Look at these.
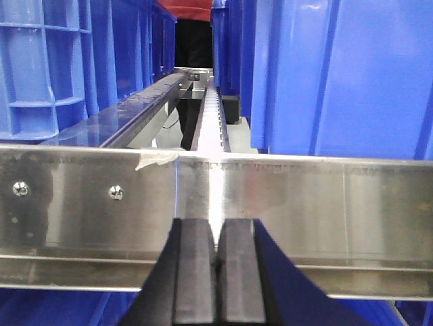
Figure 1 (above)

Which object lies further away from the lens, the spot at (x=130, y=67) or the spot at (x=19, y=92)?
The spot at (x=130, y=67).
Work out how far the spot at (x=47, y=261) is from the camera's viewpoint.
About 0.219 meters.
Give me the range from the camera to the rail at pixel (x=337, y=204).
About 0.216 meters.
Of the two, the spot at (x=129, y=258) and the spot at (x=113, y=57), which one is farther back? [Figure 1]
The spot at (x=113, y=57).
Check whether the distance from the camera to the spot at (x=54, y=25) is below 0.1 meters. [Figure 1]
No.
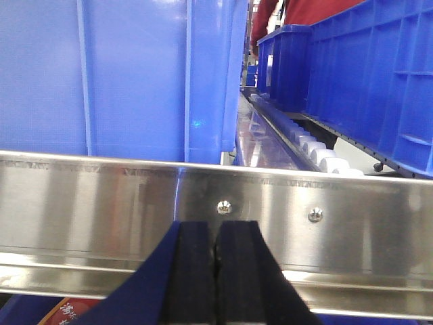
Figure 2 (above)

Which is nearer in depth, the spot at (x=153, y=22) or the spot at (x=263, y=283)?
The spot at (x=263, y=283).
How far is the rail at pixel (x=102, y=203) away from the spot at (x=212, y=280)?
About 0.161 meters.
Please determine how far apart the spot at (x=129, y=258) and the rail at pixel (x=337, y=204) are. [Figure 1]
About 0.138 meters.
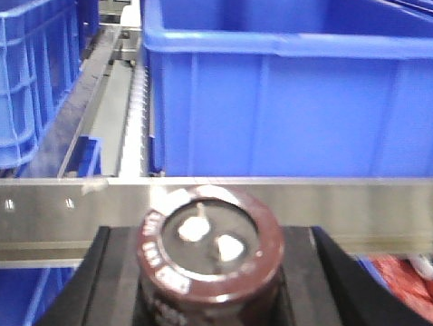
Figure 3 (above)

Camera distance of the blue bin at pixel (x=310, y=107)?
About 0.457 meters.
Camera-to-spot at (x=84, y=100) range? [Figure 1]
About 0.300 meters.
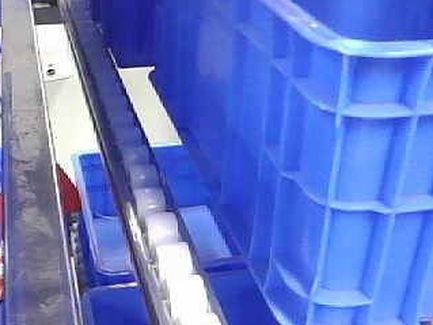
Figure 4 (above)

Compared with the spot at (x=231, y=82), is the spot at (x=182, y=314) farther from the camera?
No.
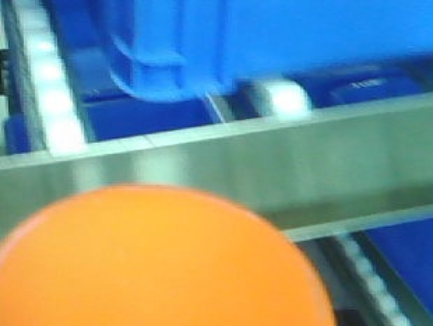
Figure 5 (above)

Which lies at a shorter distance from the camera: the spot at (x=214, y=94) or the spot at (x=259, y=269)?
The spot at (x=259, y=269).
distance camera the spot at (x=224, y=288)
About 0.088 meters.
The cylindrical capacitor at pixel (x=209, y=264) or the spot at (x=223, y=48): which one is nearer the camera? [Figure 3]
The cylindrical capacitor at pixel (x=209, y=264).
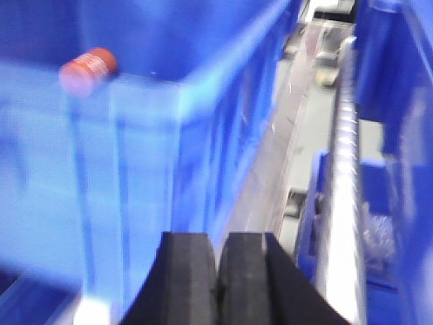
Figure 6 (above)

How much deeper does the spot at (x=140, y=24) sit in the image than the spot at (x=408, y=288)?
About 0.321 meters.
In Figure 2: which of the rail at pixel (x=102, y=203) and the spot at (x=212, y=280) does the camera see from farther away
The rail at pixel (x=102, y=203).
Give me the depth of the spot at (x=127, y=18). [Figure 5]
About 0.410 meters.
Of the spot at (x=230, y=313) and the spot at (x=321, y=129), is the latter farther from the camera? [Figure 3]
Yes.
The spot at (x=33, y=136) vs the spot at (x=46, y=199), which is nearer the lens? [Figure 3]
The spot at (x=46, y=199).
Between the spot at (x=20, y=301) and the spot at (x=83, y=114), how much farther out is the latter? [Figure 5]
About 0.358 meters.
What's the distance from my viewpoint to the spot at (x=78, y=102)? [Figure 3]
About 0.662 meters.
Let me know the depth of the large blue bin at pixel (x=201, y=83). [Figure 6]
About 0.223 meters.
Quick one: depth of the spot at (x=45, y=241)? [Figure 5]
About 0.090 meters.
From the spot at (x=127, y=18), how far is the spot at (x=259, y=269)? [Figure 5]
About 0.340 meters.
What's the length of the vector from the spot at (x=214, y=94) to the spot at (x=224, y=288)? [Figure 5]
About 0.378 meters.
